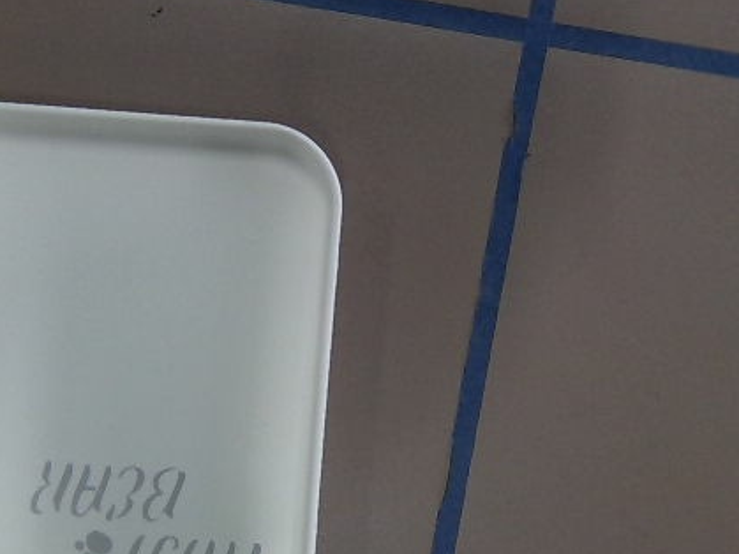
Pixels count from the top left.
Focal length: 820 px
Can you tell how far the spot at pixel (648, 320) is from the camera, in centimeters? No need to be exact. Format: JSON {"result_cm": 35}
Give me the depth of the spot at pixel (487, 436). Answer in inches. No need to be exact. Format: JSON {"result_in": 14}
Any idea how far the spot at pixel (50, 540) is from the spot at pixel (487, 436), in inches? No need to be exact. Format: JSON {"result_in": 8}
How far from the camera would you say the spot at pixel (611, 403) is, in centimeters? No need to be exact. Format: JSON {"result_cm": 35}
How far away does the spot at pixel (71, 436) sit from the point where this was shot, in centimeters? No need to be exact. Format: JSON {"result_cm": 34}
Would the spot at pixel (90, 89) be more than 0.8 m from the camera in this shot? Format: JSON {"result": false}
